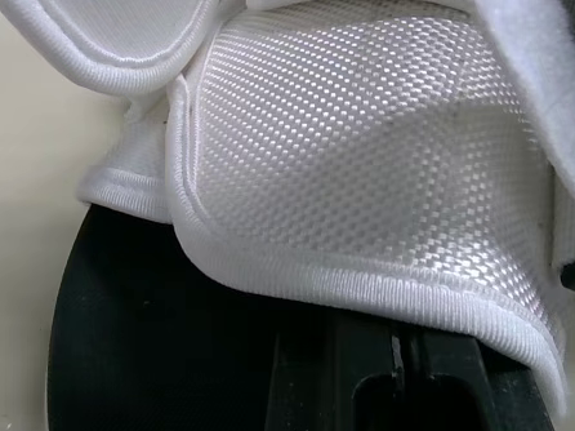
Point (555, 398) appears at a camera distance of 7 cm.
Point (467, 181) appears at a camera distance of 7 cm.
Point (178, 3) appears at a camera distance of 10 cm.
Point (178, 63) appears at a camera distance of 10 cm.
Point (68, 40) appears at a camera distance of 8 cm.
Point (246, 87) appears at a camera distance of 9 cm.
